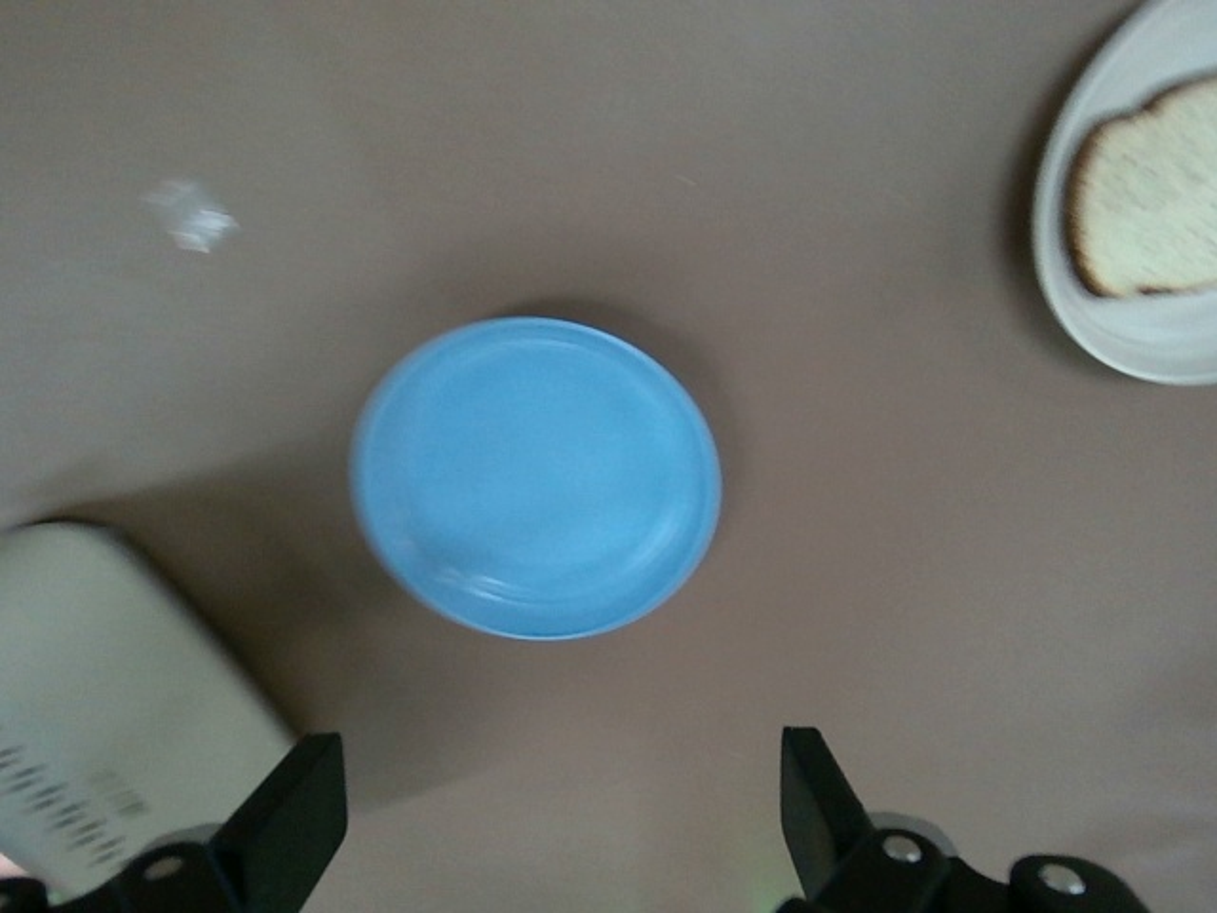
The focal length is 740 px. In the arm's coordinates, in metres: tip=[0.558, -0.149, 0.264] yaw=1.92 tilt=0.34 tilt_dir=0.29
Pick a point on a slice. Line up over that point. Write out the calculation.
Slice: at (1143, 181)
Spot straight below the gripper: (604, 380)
Error right in the picture ≈ 0.264 m
Error up in the picture ≈ 0.097 m
Picture right, in the arm's axes = (cos(yaw), sin(yaw)) = (cos(1.92), sin(1.92)) = (-0.342, 0.940)
Picture up, in the arm's axes = (-sin(yaw), cos(yaw)) = (-0.940, -0.342)
Move = error right × picture right + error up × picture up = 0.264 × (-0.342, 0.940) + 0.097 × (-0.940, -0.342) = (-0.181, 0.215) m
Target = tip + move = (0.558, -0.149) + (-0.181, 0.215) = (0.377, 0.066) m
Length of the move = √((-0.181)² + 0.215²) = 0.281 m
Lined up already (within 0.02 m)? 0.281 ≥ 0.02, so no
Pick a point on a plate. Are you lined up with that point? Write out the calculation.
Plate: at (539, 484)
Spot straight below the gripper: (604, 380)
Error right in the picture ≈ -0.039 m
Error up in the picture ≈ -0.063 m
Picture right, in the arm's axes = (cos(yaw), sin(yaw)) = (cos(1.92), sin(1.92)) = (-0.342, 0.940)
Picture up, in the arm's axes = (-sin(yaw), cos(yaw)) = (-0.940, -0.342)
Move = error right × picture right + error up × picture up = -0.039 × (-0.342, 0.940) + (-0.063) × (-0.940, -0.342) = (0.073, -0.015) m
Target = tip + move = (0.558, -0.149) + (0.073, -0.015) = (0.631, -0.164) m
Length of the move = √(0.073² + (-0.015)²) = 0.075 m
Lined up (within 0.02 m)? 0.075 ≥ 0.02, so no
